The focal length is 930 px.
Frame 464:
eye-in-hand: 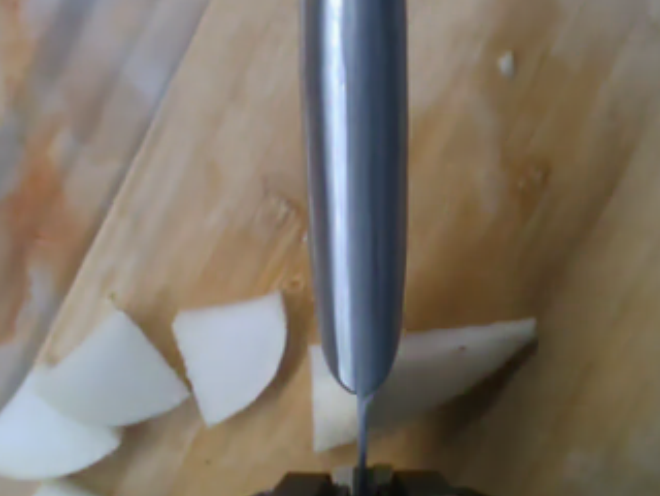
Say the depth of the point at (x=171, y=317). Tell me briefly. It's roughly 0.297 meters from the lens.
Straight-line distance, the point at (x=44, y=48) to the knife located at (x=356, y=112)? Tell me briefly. Straight line: 0.185 meters.
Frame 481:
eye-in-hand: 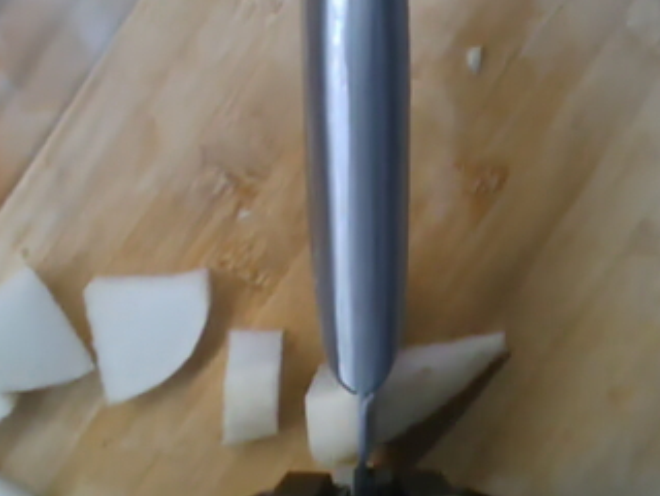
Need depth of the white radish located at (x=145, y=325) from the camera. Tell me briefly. It's roughly 0.272 meters from the lens.
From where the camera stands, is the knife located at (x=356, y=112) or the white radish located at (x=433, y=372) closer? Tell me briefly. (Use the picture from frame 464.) The knife, I think.
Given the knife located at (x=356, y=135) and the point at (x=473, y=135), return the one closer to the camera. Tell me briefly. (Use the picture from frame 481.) That's the knife located at (x=356, y=135).
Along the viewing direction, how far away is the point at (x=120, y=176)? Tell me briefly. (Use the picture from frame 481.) 0.274 meters, roughly.
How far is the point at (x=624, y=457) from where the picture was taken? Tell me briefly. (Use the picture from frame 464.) 0.304 meters, roughly.
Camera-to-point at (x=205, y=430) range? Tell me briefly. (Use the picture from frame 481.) The camera is 0.285 meters from the point at (x=205, y=430).
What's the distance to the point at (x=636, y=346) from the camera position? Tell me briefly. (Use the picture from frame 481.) The camera is 0.283 meters from the point at (x=636, y=346).
